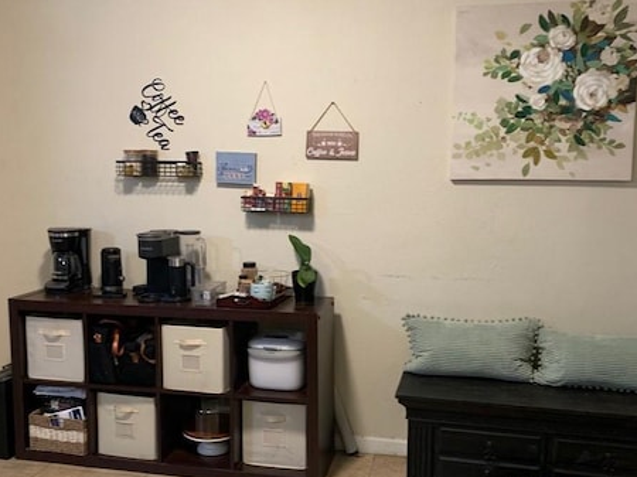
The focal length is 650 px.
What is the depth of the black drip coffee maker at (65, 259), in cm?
307.8
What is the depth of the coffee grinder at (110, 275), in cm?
302.3
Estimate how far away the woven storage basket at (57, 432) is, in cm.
295.9
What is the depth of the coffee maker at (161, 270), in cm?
289.5
